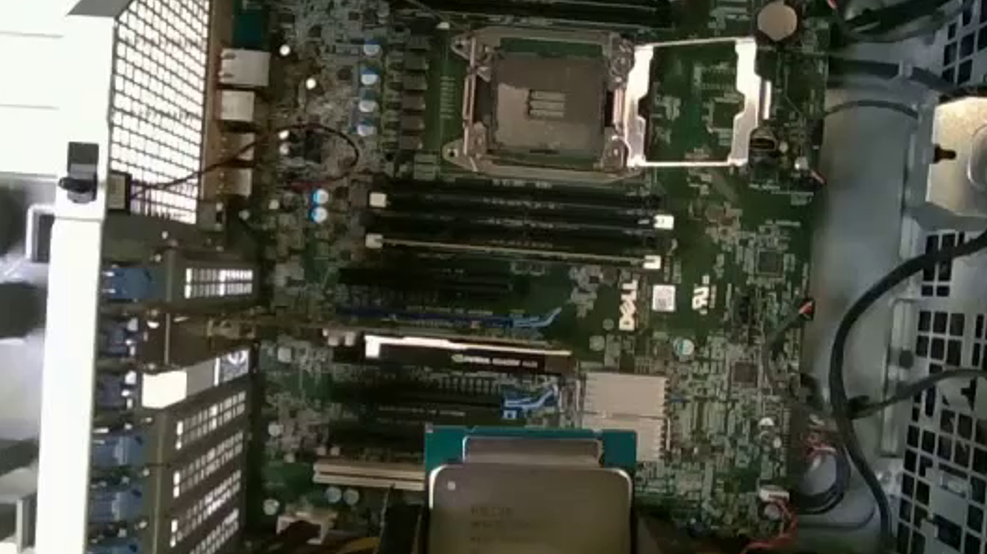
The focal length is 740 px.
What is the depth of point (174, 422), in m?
0.292
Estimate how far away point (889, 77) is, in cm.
39.6
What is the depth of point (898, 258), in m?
0.398
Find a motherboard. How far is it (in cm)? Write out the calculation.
Position in the image: (534, 181)
Edge pixels: (245, 222), (809, 231)
Size in pixels = sqrt((809 - 245)^2 + (231 - 222)^2) = 564 px
True size: about 29.4 cm
Depth = focal length * true size / size in pixels = 740 * 29.4 / 564 = 38.6 cm
